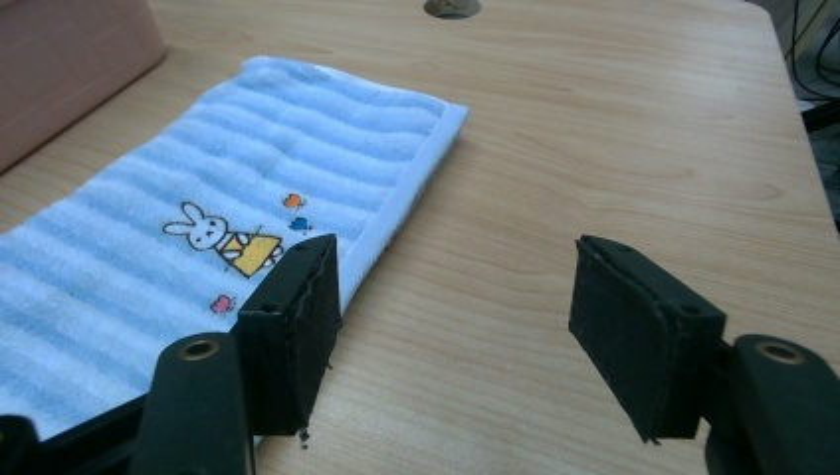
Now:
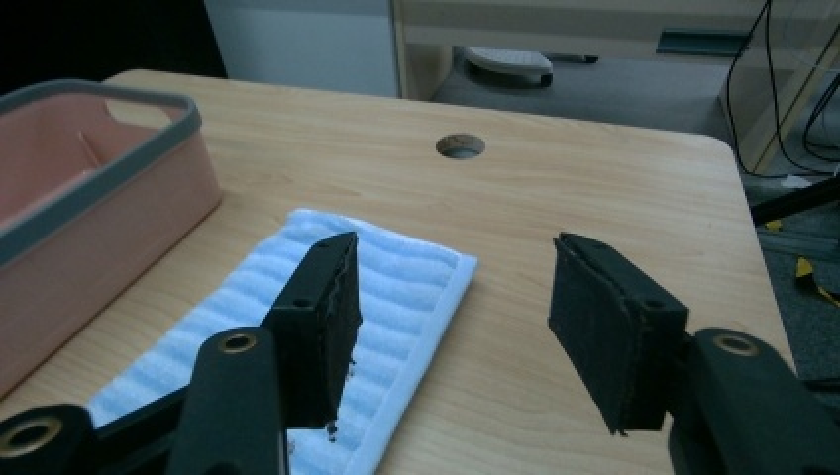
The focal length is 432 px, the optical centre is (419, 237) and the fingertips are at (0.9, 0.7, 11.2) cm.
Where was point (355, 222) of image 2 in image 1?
[322, 69]
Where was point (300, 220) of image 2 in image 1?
[255, 67]
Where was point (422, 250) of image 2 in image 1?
[402, 98]
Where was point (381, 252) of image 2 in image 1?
[352, 102]
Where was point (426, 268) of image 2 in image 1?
[406, 116]
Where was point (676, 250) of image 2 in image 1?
[701, 113]
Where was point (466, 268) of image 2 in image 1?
[454, 117]
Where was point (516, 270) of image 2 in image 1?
[513, 129]
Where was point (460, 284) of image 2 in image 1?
[446, 132]
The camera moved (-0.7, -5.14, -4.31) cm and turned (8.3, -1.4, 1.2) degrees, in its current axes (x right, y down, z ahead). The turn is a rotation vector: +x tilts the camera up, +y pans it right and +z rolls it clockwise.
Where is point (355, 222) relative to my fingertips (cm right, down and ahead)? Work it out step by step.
Same point in image 1: (322, 69)
Lens distortion: small
Without the rotation = (322, 69) rotated by (-8.3, 1.4, -1.2) degrees = (334, 140)
Disparity in y = 140 - 222 = -82 px
Pixels from centre = 140 - 237 = -97 px
Depth = (focal length * move down - pixels from centre * move ahead) / disparity = (432 * (-5.14) - (-97) * (-4.31)) / (-82) = (-2220.48 - 418.07) / (-82) = -2638.55 / (-82) = 32.2 cm
Right of the camera = (x - centre x) * depth / focal length = (355 - 419) * 32.2 / 432 = -4.8 cm
Down from the camera = (y - centre y) * depth / focal length = (222 - 237) * 32.2 / 432 = -1.1 cm
Offset = (right, down, depth) - fingertips = (-4.8, -1.1, 32.2) - (0.9, 0.7, 11.2) = (-5.7, -1.8, 21.0) cm
Between the fingers? no
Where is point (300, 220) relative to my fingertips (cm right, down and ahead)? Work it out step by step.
Same point in image 1: (255, 67)
Lens distortion: small
Without the rotation = (255, 67) rotated by (-8.3, 1.4, -1.2) degrees = (271, 140)
Disparity in y = 140 - 220 = -80 px
Pixels from centre = 140 - 237 = -97 px
Depth = (focal length * move down - pixels from centre * move ahead) / disparity = (432 * (-5.14) - (-97) * (-4.31)) / (-80) = (-2220.48 - 418.07) / (-80) = -2638.55 / (-80) = 33.0 cm
Right of the camera = (x - centre x) * depth / focal length = (300 - 419) * 33.0 / 432 = -9.1 cm
Down from the camera = (y - centre y) * depth / focal length = (220 - 237) * 33.0 / 432 = -1.3 cm
Offset = (right, down, depth) - fingertips = (-9.1, -1.3, 33.0) - (0.9, 0.7, 11.2) = (-10.0, -2.0, 21.8) cm
Between the fingers? no
